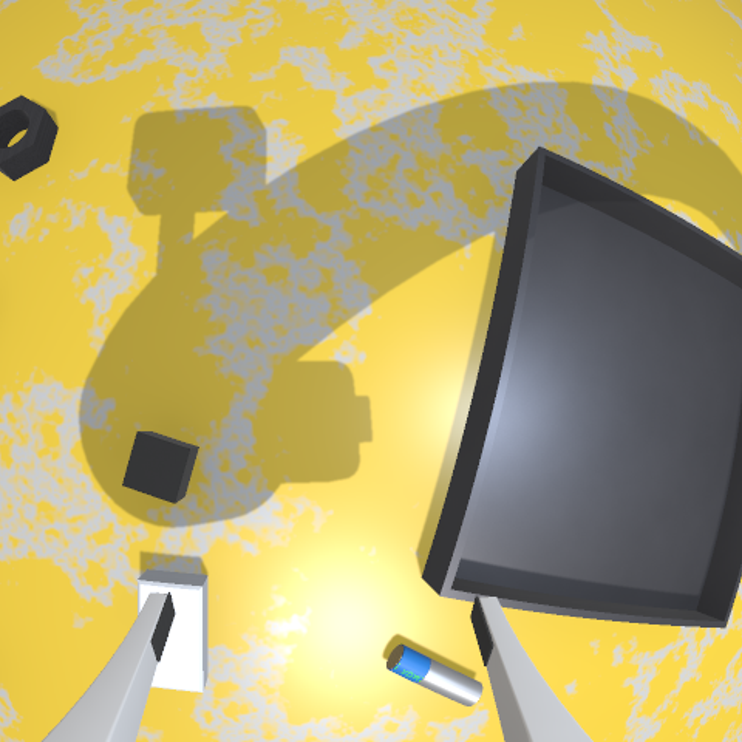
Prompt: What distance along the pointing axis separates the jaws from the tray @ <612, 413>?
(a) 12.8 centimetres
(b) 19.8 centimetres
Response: a

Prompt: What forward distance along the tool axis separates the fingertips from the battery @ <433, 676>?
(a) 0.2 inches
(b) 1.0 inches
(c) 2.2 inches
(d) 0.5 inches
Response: c

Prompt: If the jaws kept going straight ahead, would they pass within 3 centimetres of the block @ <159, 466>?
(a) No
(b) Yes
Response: a

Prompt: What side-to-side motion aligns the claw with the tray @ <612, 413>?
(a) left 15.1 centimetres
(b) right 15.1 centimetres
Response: b

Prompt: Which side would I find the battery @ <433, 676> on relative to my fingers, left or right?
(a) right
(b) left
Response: a

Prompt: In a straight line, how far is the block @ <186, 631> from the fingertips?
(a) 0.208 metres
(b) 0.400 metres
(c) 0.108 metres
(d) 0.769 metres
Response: c

